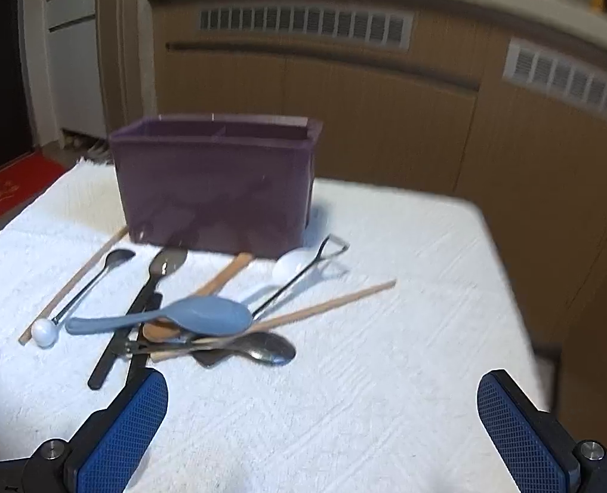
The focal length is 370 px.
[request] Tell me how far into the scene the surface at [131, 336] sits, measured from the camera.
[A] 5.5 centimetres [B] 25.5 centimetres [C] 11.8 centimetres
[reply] [B]
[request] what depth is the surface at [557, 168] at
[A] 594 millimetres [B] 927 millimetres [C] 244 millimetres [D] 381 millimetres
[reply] [A]
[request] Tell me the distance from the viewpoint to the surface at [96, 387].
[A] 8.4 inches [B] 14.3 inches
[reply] [A]
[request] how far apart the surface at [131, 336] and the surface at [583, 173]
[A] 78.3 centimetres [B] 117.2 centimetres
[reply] [A]
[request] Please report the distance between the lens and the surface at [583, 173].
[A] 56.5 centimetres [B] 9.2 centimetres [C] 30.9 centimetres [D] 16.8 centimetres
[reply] [A]
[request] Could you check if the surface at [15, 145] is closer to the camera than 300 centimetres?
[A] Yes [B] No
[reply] [A]
